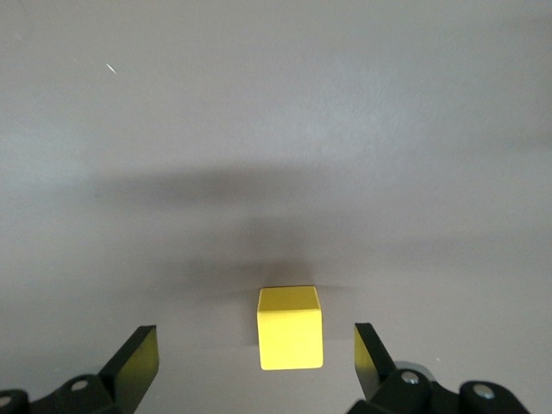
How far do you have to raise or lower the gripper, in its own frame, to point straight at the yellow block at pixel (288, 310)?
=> You'd move 2.6 centimeters down.
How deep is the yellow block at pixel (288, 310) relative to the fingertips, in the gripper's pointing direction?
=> Estimated 8.0 centimeters.
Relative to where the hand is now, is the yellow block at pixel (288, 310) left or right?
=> Right, as far as I can tell.
